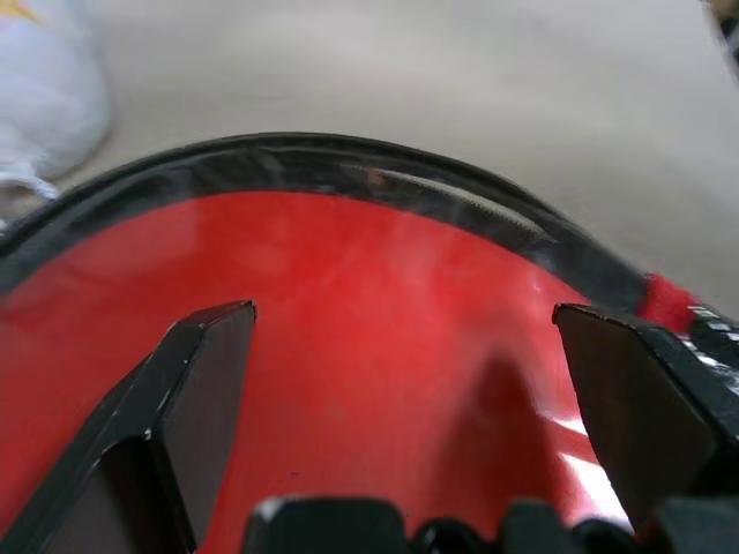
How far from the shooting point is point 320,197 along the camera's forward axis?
0.462 ft

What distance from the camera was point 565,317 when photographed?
4.25 inches

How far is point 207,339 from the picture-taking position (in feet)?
0.24

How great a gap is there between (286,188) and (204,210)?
0.03 m

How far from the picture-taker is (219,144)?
0.463ft

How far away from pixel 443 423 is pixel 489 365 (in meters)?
0.02

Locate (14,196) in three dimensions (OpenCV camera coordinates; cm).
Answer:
(-11.0, -2.6, 13.8)

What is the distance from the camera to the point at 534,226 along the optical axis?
136 millimetres

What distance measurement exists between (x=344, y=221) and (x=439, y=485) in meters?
0.08

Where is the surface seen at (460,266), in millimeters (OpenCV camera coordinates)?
(26, -4, 129)

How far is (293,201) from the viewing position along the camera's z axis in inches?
5.48

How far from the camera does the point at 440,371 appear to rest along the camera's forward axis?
0.362 ft

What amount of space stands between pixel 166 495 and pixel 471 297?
0.09 meters

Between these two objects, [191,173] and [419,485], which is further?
[191,173]

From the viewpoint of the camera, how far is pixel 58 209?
119 millimetres

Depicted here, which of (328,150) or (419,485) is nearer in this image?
(419,485)

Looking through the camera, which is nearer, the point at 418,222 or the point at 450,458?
the point at 450,458

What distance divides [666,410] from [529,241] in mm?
74

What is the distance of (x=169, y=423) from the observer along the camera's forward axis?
0.06m

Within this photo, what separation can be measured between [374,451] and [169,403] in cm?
5.0

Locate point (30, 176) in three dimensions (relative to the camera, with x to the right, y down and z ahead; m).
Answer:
(-0.106, -0.033, 0.140)
